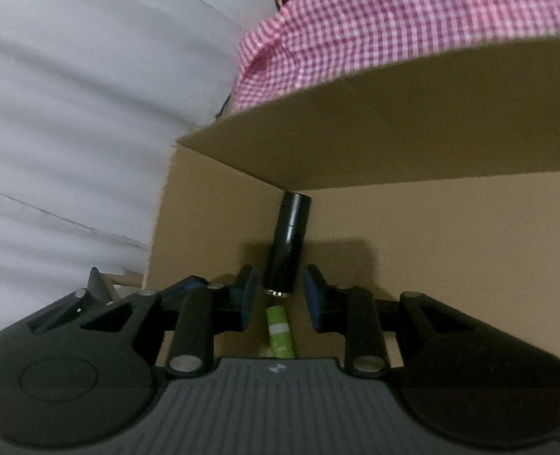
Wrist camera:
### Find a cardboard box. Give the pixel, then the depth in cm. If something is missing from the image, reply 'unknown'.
(460, 245), 17 cm

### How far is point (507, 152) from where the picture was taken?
~13 cm

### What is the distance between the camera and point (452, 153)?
~15 cm

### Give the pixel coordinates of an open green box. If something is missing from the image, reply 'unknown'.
unknown

